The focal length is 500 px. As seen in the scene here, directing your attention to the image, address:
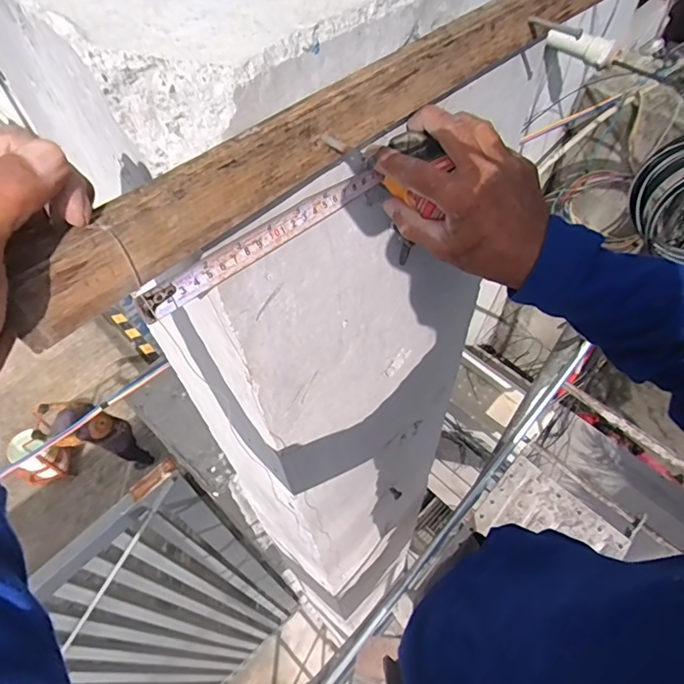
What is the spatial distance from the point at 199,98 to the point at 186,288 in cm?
11.3

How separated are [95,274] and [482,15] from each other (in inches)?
12.60

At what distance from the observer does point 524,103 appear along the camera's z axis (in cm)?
50.0

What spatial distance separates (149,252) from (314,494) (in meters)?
0.588

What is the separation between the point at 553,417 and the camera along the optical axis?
8.677 feet

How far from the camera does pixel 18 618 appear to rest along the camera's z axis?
23.7 centimetres

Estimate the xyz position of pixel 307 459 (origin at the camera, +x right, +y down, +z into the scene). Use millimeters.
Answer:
(-44, 151, 661)

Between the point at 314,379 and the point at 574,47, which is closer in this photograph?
the point at 314,379

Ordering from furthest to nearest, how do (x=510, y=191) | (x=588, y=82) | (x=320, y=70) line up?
(x=588, y=82), (x=510, y=191), (x=320, y=70)

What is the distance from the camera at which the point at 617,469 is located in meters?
2.506

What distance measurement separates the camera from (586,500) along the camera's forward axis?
4.785ft

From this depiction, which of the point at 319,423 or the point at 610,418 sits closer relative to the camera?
the point at 319,423

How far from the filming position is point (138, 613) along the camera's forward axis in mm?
2416

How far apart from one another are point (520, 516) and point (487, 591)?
44.19 inches

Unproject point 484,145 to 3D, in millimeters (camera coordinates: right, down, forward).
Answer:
(104, -144, 351)

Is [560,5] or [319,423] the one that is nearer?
[560,5]

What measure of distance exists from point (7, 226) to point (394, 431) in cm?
79.4

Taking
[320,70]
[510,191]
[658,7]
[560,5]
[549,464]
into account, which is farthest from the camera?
[658,7]

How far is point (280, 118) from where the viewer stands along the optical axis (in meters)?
0.286

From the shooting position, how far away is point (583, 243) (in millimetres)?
366

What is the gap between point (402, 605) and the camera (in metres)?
1.309

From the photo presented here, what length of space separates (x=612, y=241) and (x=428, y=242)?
2.084 m

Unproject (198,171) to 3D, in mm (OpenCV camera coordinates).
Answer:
(-76, -91, 263)
